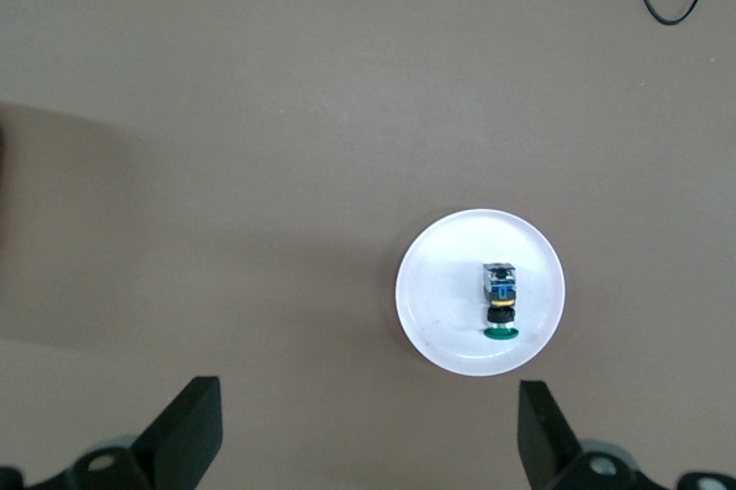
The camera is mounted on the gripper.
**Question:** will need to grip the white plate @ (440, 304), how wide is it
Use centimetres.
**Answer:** My estimate is 18.5 centimetres.

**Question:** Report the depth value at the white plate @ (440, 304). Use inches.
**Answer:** It's roughly 22.3 inches from the lens.

